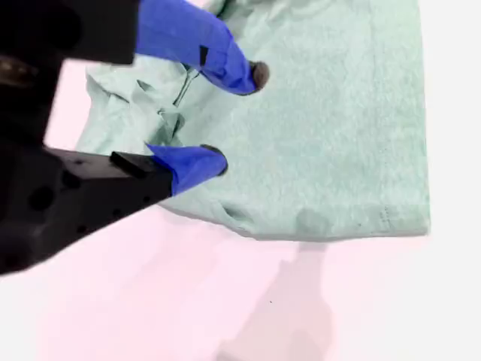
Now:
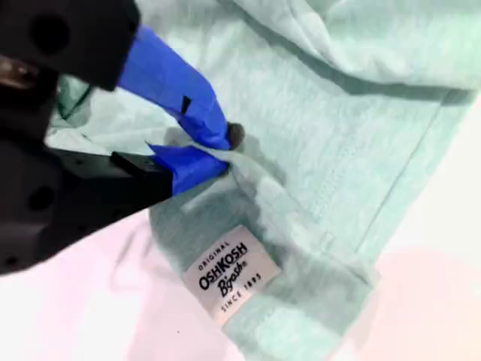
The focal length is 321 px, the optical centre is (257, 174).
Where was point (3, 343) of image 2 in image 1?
out of view
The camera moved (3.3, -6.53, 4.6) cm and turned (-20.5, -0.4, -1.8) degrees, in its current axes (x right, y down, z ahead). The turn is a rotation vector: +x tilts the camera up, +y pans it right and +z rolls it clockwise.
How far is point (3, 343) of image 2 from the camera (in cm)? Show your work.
In image 1: out of view, so can't triangulate
Estimated depth ≈ 24.2 cm
